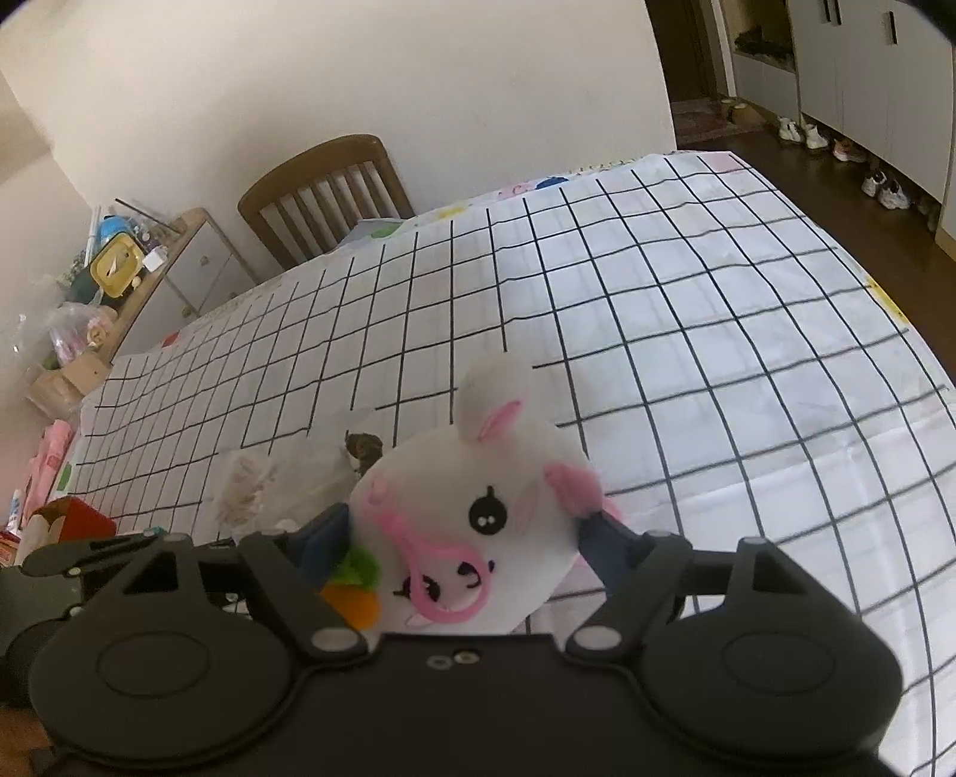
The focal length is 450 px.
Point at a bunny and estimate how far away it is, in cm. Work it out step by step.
Pixel: (478, 479)
Endpoints: (382, 610), (561, 432)
Span in pixels = √((561 − 382)² + (610 − 432)²) = 252 px
True span ≈ 7.3 cm
Distance from the camera = focal length × true span ÷ span in pixels = 450 × 7.3 ÷ 252 = 13.0 cm
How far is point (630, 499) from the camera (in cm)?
20.1
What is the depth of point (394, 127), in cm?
92.8
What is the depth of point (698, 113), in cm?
188.6
